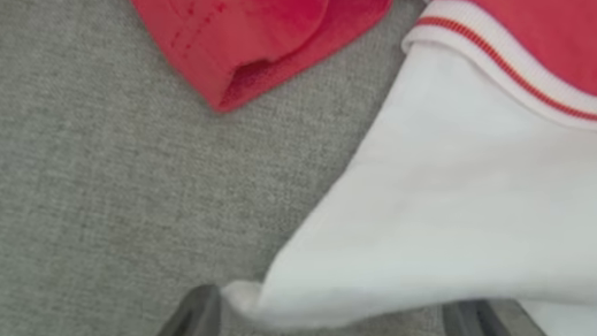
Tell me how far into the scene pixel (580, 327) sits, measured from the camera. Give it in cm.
12.1 centimetres
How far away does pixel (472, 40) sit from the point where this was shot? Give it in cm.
13.6 centimetres
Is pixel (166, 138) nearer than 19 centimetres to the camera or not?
yes
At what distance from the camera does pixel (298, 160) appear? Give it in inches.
5.2 inches
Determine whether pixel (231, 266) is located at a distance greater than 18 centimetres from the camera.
no
